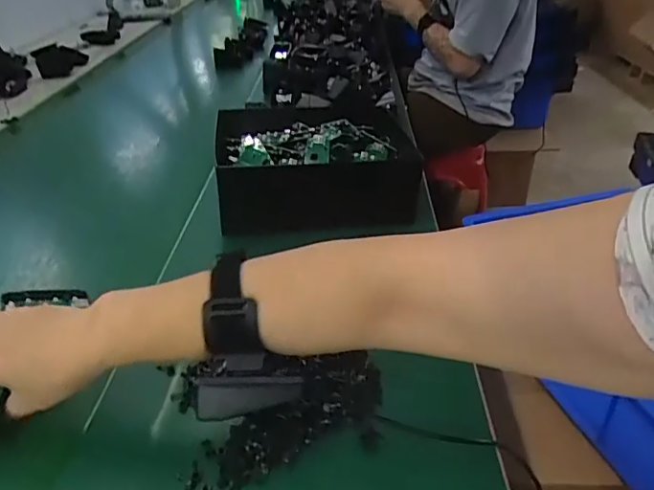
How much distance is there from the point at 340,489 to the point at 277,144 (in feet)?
1.339

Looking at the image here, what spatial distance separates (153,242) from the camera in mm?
1573

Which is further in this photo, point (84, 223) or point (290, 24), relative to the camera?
point (84, 223)

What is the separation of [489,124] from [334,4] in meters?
0.487

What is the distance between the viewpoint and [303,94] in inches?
33.31

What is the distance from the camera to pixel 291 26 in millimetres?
1213

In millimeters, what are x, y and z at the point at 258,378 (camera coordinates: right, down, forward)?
(-45, 87, 347)

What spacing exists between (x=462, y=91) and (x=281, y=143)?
0.744m

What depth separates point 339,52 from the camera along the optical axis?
42.61 inches

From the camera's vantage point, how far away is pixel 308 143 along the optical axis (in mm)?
659

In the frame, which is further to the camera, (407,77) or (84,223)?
(84,223)

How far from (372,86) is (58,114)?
0.857m

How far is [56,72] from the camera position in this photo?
1.034 meters

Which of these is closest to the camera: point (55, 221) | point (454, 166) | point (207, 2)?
point (454, 166)

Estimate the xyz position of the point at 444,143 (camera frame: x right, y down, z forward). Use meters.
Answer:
(0.291, -0.252, 1.318)

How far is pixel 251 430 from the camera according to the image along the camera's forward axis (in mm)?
384

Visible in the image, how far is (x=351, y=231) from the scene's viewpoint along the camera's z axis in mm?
612

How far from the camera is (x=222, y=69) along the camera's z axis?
1151 millimetres

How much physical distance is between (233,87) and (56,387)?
0.979 m

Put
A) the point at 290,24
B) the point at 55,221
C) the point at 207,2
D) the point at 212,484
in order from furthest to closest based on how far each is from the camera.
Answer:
the point at 207,2, the point at 55,221, the point at 290,24, the point at 212,484

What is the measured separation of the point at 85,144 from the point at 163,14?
0.419m

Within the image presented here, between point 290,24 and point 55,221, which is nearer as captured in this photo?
point 290,24

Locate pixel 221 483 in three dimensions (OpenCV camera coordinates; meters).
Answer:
(-0.070, 0.158, 0.352)
